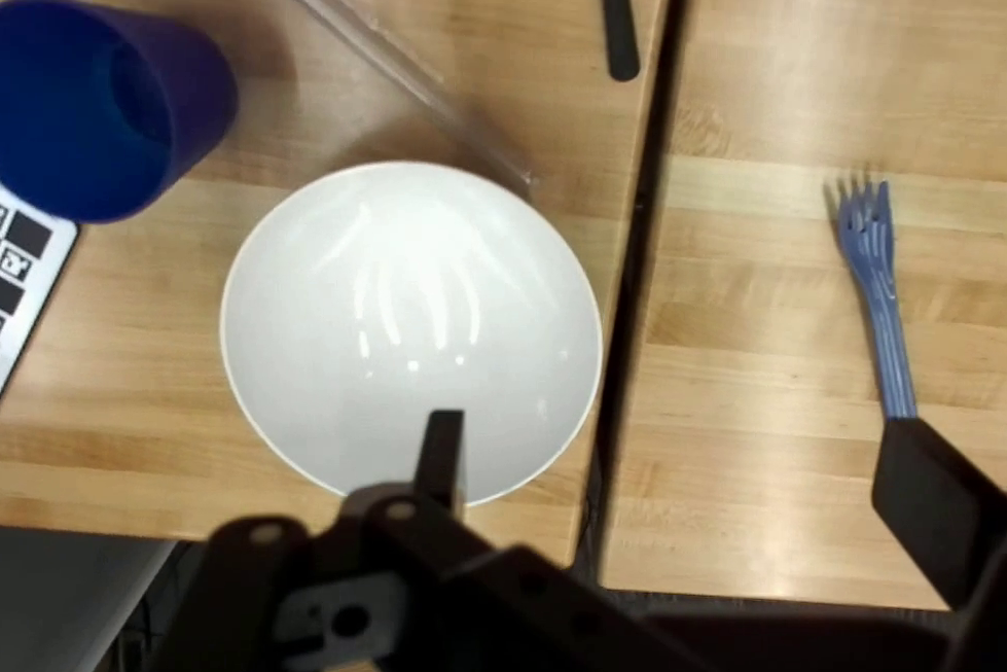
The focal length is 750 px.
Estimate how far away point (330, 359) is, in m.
0.393
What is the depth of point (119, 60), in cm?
35.2
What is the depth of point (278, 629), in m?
0.096
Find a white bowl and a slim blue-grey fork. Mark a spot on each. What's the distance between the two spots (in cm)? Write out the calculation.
White bowl: pixel (410, 304), depth ≈ 39.8 cm
Slim blue-grey fork: pixel (863, 201), depth ≈ 39.2 cm
Gap across the image ≈ 24.2 cm
Depth gap = 39.8 − 39.2 = 0.6 cm
Straight-line distance = √(gap across the image² + depth gap²) = √(24.2² + 0.6²) = 24.2 cm
